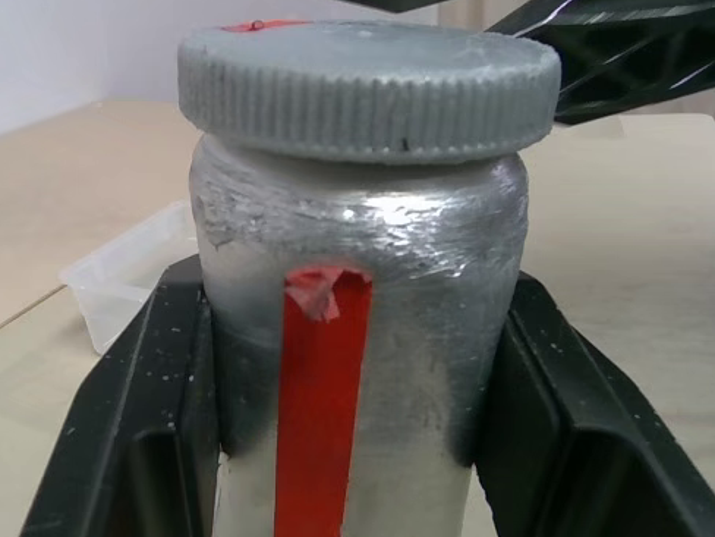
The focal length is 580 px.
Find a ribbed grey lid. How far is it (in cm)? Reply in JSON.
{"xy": [355, 91], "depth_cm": 5.5}
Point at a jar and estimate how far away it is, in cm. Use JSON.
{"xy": [358, 172], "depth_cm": 5.9}
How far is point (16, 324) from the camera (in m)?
0.309
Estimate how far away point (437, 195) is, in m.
0.060
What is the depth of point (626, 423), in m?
0.060
